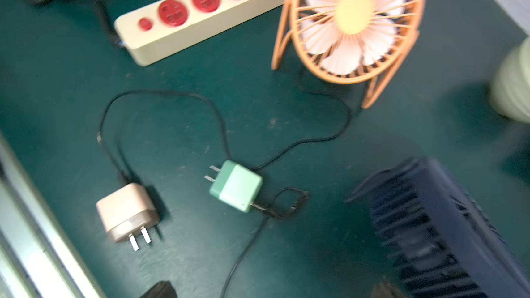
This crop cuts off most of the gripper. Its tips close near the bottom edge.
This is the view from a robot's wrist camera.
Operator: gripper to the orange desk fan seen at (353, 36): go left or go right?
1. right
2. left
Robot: 1. right
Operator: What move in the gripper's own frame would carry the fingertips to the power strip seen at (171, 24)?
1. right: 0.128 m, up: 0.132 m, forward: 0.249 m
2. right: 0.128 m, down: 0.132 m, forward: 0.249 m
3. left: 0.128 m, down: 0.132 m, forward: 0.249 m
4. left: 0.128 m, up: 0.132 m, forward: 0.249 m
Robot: 4. left: 0.128 m, up: 0.132 m, forward: 0.249 m
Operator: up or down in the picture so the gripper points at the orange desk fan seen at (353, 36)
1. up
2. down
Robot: 1. up
